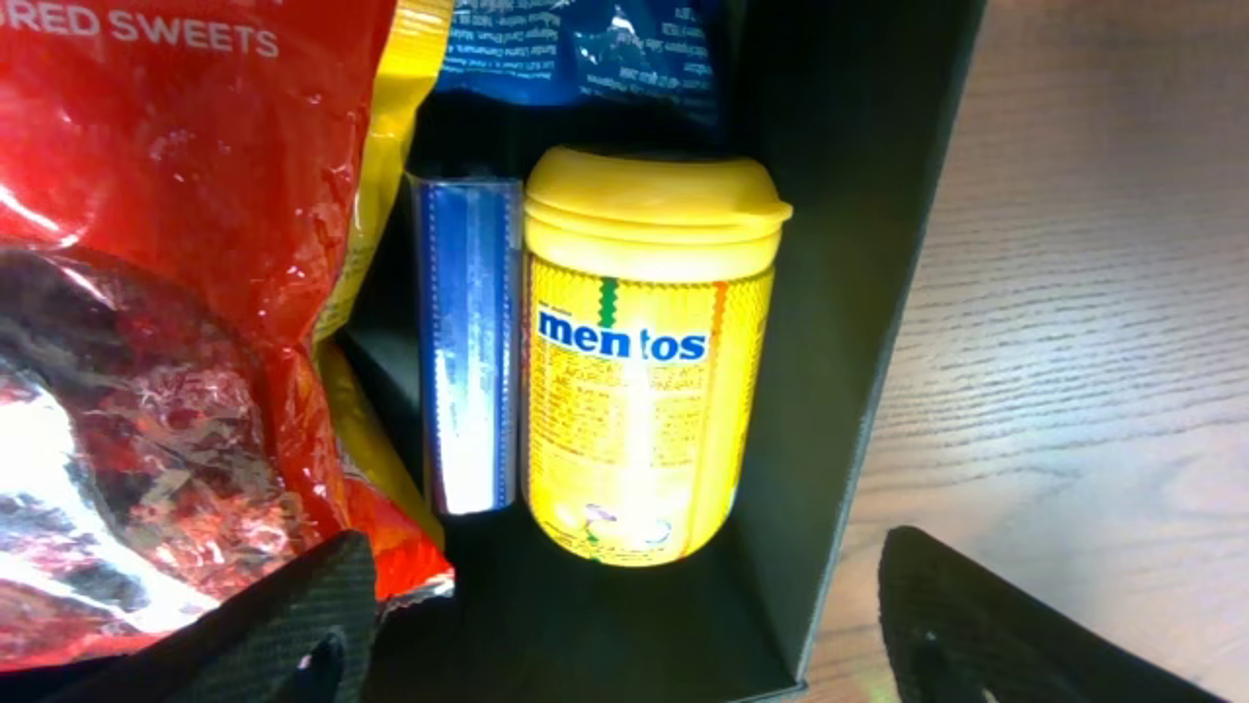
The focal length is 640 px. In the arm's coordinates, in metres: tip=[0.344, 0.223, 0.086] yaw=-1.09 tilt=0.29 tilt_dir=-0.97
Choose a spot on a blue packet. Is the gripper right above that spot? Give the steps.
Blue packet: at (539, 51)
Going straight down, the gripper lands at: (558, 435)
Gap right in the picture ≈ 0.002 m
Gap up in the picture ≈ 0.075 m
Picture right, in the arm's axes = (cos(yaw), sin(yaw)) = (cos(-1.09), sin(-1.09)) = (0.462, -0.887)
Picture up, in the arm's axes = (-sin(yaw), cos(yaw)) = (0.887, 0.462)
Move = gap right × picture right + gap up × picture up = 0.002 × (0.462, -0.887) + 0.075 × (0.887, 0.462) = (0.067, 0.033) m
Target = tip + move = (0.344, 0.223) + (0.067, 0.033) = (0.411, 0.256) m
Length of the move = √(0.067² + 0.033²) = 0.075 m
Lined up (within 0.02 m)? 0.075 ≥ 0.02, so no
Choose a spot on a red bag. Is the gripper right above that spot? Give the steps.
Red bag: at (184, 106)
Going straight down, the gripper lands at: (558, 435)
Gap right in the picture ≈ -0.047 m
Gap up in the picture ≈ 0.066 m
Picture right, in the arm's axes = (cos(yaw), sin(yaw)) = (cos(-1.09), sin(-1.09)) = (0.462, -0.887)
Picture up, in the arm's axes = (-sin(yaw), cos(yaw)) = (0.887, 0.462)
Move = gap right × picture right + gap up × picture up = -0.047 × (0.462, -0.887) + 0.066 × (0.887, 0.462) = (0.037, 0.072) m
Target = tip + move = (0.344, 0.223) + (0.037, 0.072) = (0.381, 0.295) m
Length of the move = √(0.037² + 0.072²) = 0.081 m
Lined up (within 0.02 m)? 0.081 ≥ 0.02, so no
